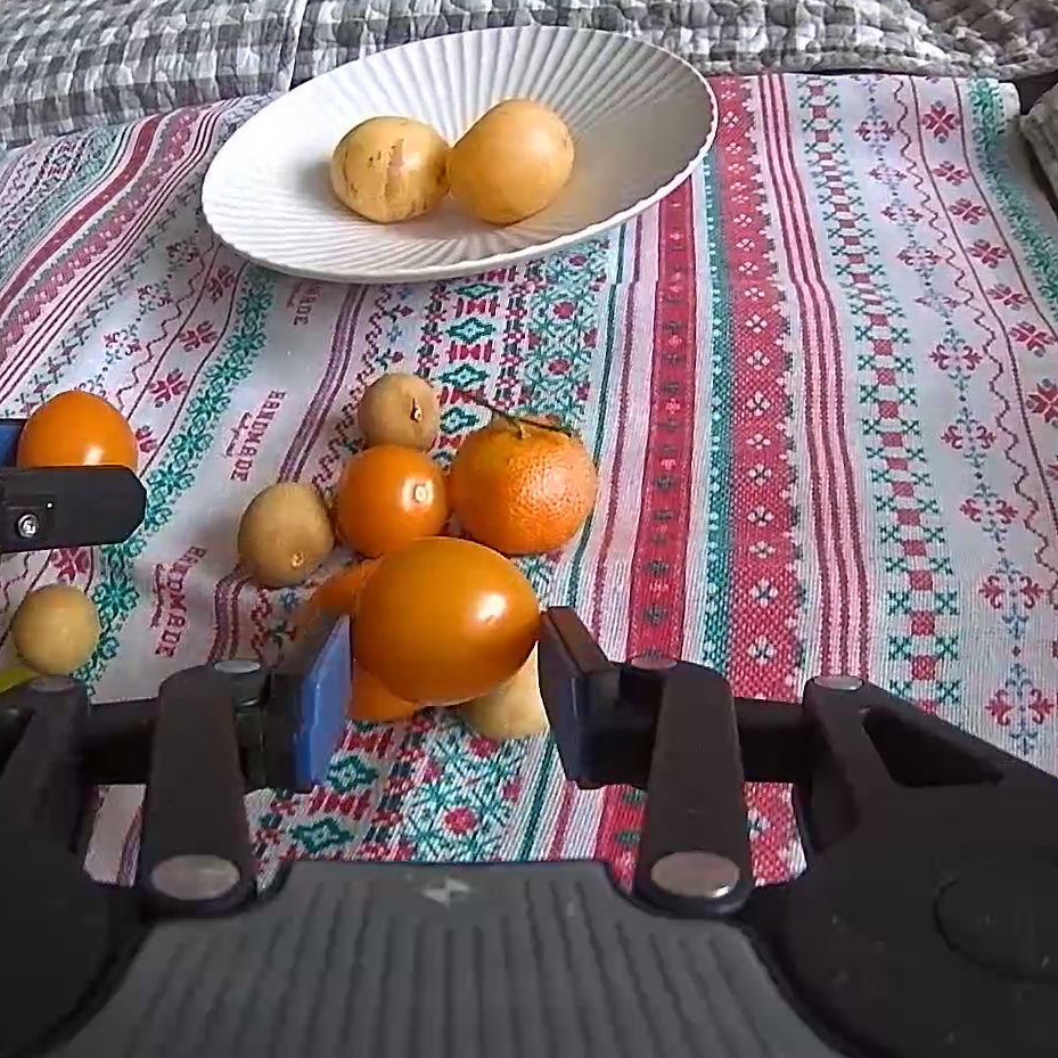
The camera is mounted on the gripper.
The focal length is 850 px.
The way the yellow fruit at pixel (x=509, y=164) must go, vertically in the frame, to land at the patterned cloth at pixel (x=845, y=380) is down.
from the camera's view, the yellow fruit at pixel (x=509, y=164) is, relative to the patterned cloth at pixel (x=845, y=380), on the left.
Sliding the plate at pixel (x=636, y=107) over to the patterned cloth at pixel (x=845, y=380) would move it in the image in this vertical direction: down.
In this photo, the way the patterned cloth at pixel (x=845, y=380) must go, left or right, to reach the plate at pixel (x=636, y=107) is left.
